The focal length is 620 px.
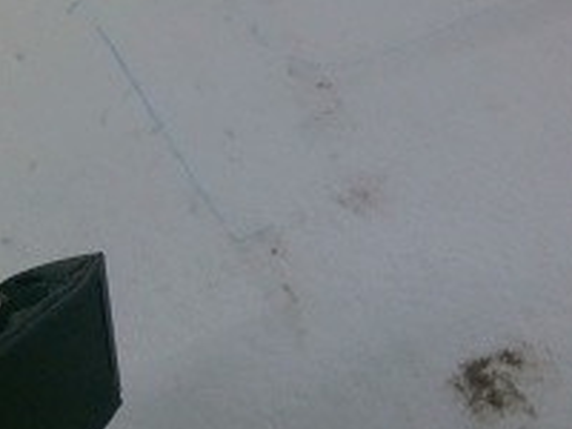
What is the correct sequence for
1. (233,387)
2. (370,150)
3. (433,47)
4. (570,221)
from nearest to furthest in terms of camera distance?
(233,387), (570,221), (370,150), (433,47)

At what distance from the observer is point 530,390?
16.2cm

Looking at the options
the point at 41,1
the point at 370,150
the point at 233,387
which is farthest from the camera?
the point at 41,1

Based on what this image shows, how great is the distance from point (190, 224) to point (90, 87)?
0.259 feet

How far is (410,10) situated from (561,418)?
0.18 meters

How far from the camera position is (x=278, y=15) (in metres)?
0.27

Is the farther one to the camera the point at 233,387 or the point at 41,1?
the point at 41,1

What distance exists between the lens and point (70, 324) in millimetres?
84

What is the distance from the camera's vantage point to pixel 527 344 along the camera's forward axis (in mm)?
169

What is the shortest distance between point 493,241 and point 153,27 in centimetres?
16.4

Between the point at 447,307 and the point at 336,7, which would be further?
the point at 336,7

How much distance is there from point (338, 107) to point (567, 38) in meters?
0.10

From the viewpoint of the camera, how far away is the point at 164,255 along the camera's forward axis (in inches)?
7.74

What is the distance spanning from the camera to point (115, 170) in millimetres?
219

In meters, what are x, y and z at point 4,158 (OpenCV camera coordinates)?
(-0.096, -0.019, 0.226)

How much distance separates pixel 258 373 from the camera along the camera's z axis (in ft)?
0.56

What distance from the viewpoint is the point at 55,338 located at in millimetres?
80

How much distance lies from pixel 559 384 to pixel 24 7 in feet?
0.84

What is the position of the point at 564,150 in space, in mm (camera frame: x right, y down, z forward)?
(98, -23, 211)

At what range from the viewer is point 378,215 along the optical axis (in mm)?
200

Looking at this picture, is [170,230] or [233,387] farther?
[170,230]

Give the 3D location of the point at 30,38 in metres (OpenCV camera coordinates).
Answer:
(-0.102, -0.070, 0.265)
